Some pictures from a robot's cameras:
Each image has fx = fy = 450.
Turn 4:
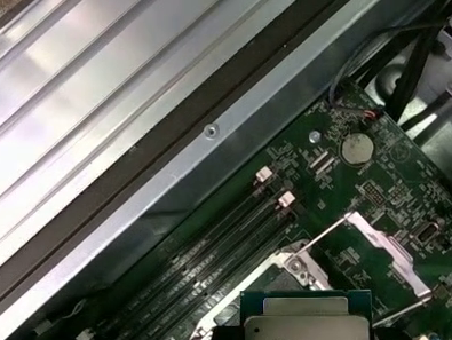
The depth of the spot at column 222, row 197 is 29.3 cm.
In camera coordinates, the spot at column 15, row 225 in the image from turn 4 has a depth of 34.8 cm.
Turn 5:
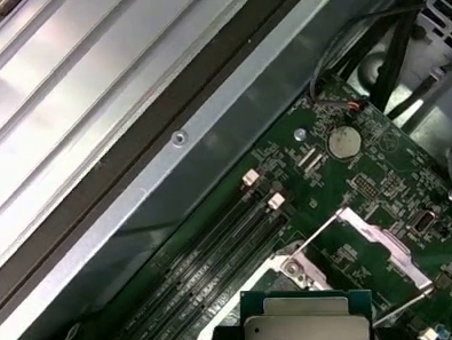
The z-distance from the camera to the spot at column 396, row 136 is 27.1 cm.
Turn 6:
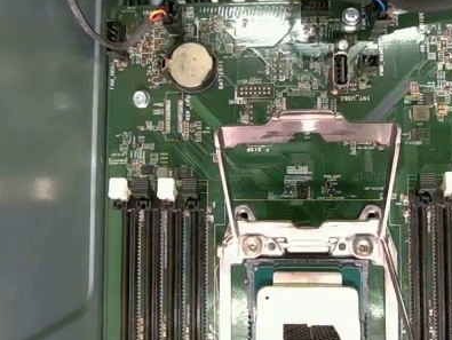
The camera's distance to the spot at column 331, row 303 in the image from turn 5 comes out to 15.3 cm.
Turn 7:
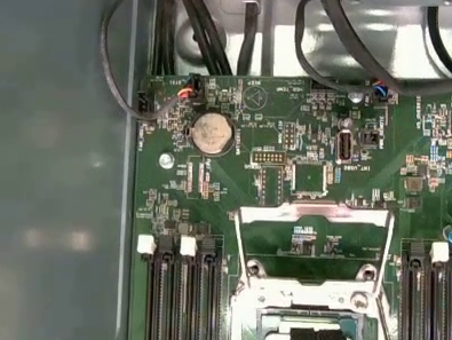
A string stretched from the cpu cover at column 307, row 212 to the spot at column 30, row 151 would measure 12.5 cm.
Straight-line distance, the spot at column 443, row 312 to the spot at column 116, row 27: 20.3 cm.
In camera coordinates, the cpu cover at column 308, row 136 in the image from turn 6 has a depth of 19.5 cm.
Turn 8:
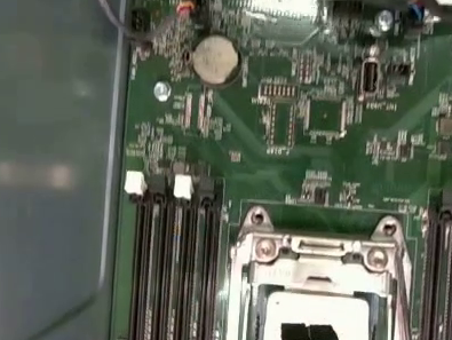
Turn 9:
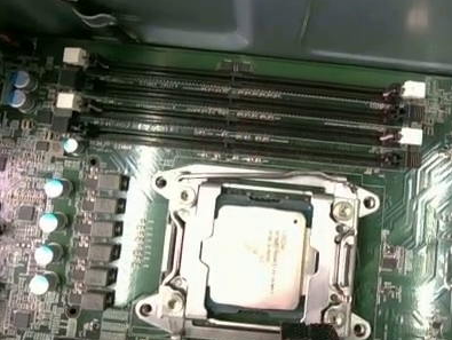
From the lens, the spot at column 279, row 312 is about 19.7 cm away.
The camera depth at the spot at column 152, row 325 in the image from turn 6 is 20.4 cm.
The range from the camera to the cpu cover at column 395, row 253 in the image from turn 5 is 22.0 cm.
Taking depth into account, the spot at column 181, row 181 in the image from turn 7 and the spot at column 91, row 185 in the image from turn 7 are 4.8 cm apart.
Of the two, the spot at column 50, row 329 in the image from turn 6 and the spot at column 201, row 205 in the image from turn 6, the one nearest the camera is the spot at column 50, row 329 in the image from turn 6.
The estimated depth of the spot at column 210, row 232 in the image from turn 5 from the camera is 28.4 cm.
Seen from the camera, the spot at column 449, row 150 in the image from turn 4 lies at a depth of 28.7 cm.
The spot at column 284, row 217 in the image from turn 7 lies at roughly 21.8 cm from the camera.
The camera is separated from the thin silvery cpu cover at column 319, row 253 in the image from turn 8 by 18.7 cm.
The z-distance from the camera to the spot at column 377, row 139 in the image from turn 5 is 27.3 cm.
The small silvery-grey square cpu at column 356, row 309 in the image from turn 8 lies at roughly 18.2 cm from the camera.
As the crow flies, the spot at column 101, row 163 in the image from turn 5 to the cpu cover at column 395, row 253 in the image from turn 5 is 15.2 cm.
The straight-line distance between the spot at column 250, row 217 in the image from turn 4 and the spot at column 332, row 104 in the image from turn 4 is 8.8 cm.
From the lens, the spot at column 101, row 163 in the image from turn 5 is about 14.1 cm away.
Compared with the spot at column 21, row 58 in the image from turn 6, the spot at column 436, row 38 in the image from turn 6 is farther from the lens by 3.0 cm.
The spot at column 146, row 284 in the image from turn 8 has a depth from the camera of 20.5 cm.
